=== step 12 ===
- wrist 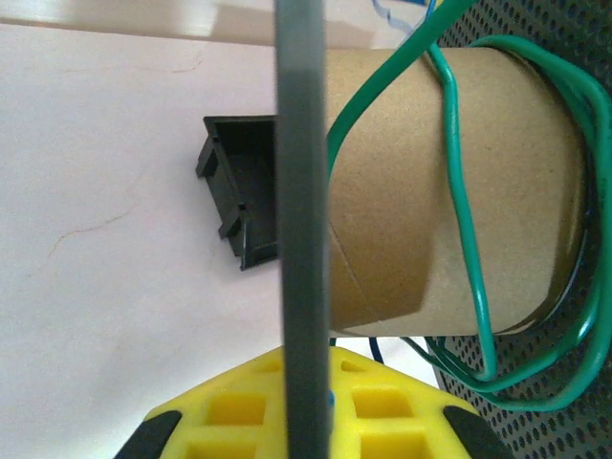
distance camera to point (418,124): 10 cm
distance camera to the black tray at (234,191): 42 cm
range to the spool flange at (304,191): 4 cm
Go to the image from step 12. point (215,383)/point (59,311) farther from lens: Point (59,311)
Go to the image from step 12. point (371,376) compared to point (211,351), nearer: Point (371,376)
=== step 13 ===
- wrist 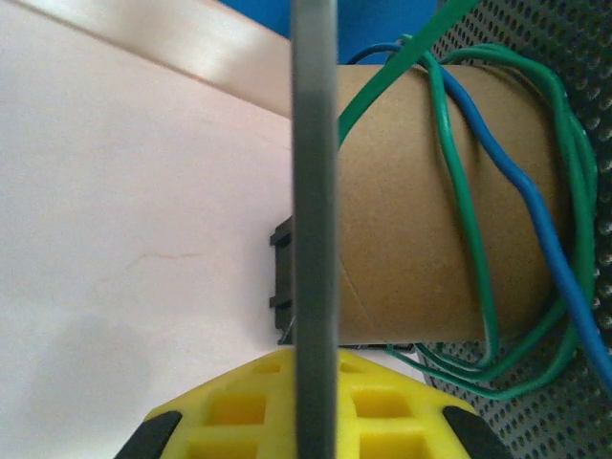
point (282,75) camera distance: 59 cm
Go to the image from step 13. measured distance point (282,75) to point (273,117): 8 cm
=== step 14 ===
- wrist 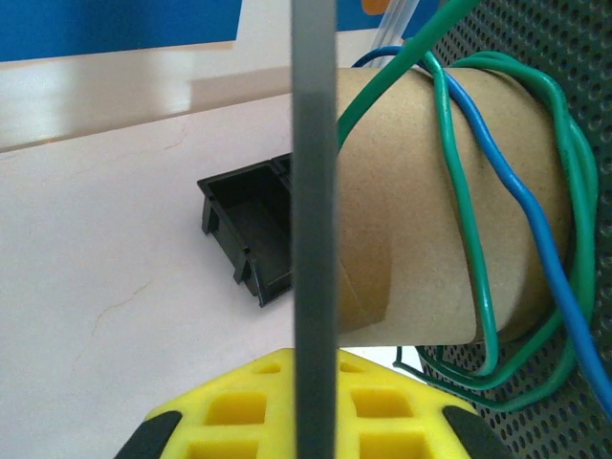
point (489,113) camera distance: 10 cm
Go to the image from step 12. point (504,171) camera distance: 10 cm
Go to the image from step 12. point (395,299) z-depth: 11 cm
